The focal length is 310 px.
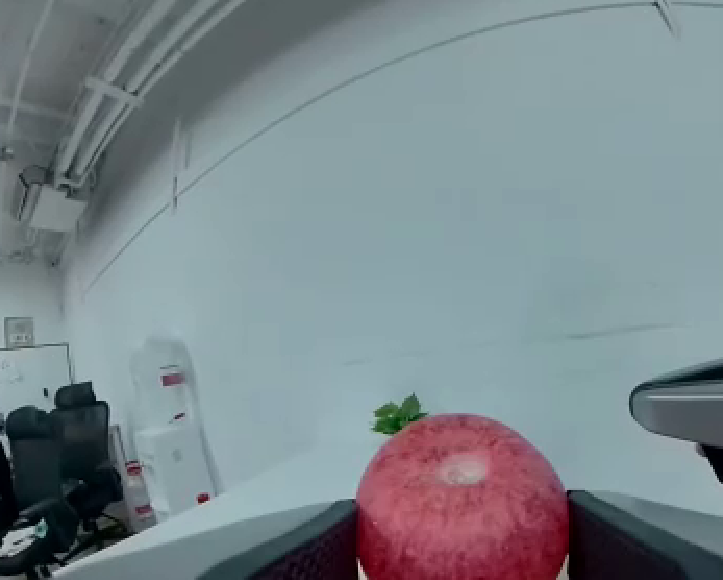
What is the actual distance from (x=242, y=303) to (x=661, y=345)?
1.60m

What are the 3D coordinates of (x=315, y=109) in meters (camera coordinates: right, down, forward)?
(-0.222, -0.772, 1.343)

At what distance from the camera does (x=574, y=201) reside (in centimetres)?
75.1

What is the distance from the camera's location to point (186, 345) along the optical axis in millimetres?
1768

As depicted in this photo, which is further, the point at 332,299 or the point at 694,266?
the point at 332,299

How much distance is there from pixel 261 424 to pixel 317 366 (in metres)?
0.46

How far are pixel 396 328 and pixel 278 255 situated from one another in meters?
0.64

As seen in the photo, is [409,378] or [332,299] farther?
[332,299]

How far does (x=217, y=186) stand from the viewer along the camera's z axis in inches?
66.79

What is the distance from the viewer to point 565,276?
74.5 cm

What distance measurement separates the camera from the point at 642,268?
628 millimetres

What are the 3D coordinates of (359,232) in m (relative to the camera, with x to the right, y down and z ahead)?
(-0.010, -0.202, 1.141)

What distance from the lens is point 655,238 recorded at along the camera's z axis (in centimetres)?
61.5

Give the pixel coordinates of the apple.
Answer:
(463,522)

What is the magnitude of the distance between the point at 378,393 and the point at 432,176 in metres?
0.74

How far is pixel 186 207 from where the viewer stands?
1.88m

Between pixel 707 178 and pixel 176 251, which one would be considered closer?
pixel 707 178

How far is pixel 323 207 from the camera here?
4.093 ft
